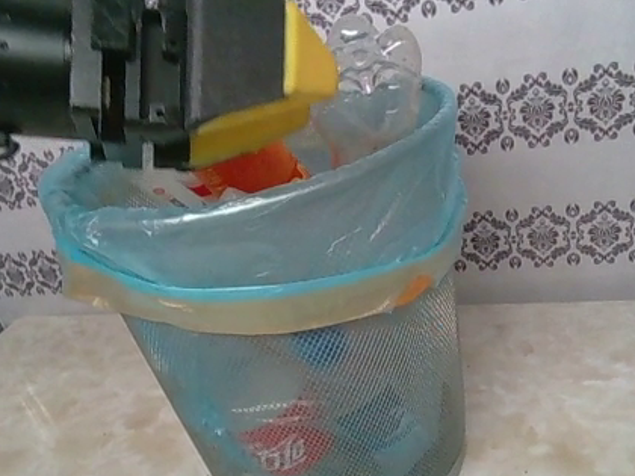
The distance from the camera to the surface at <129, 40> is 21 centimeters.
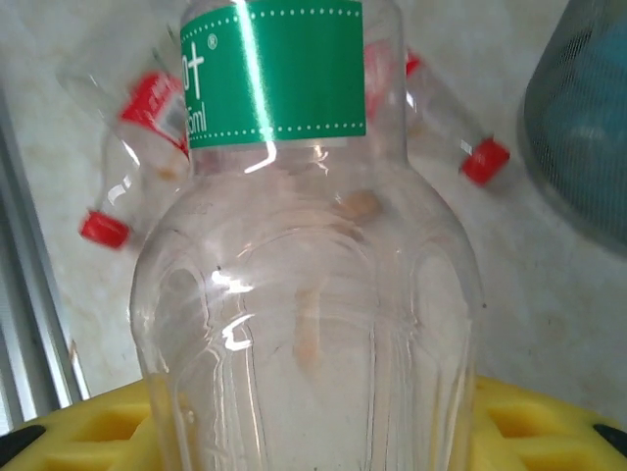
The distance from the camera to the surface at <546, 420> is 6 centimeters.
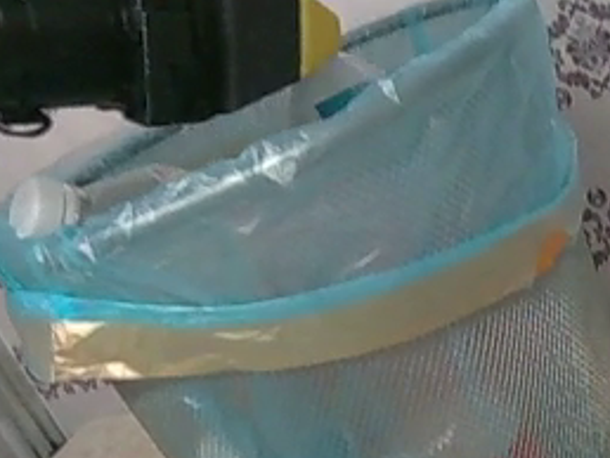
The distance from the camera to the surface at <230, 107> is 38 centimeters.
